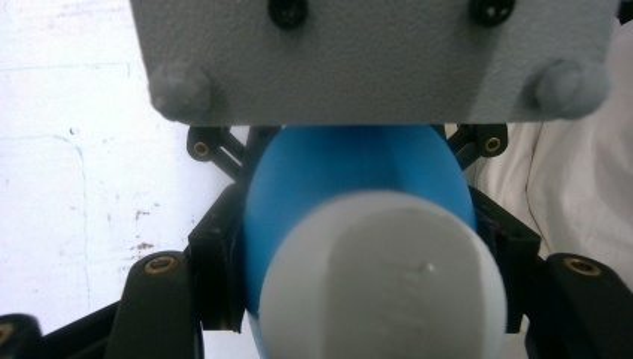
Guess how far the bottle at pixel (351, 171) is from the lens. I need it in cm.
7.5 cm
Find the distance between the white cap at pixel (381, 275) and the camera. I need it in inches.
2.2 in
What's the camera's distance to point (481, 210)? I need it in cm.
8.9 cm
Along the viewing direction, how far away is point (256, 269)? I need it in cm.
7.6 cm
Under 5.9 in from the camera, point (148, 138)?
no
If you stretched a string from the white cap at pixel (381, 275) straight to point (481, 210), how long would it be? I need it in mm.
48 mm
